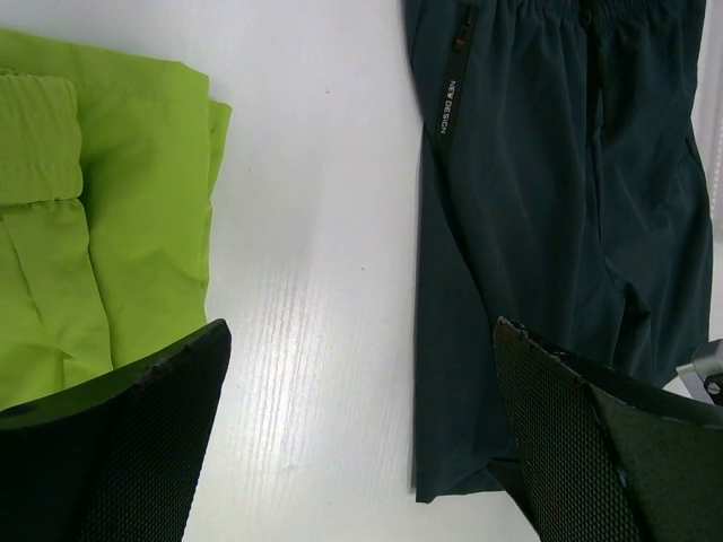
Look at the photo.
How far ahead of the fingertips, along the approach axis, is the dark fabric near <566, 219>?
Ignoring sideways offset, the dark fabric near <566, 219> is ahead of the fingertips along the gripper's pointing direction by 0.195 meters.
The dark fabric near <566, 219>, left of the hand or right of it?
Relative to my fingers, the dark fabric near <566, 219> is on my right.
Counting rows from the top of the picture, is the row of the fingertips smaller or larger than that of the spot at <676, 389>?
The row number is smaller for the fingertips.
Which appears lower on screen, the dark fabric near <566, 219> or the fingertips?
In the shot, the fingertips appear lower than the dark fabric near <566, 219>.
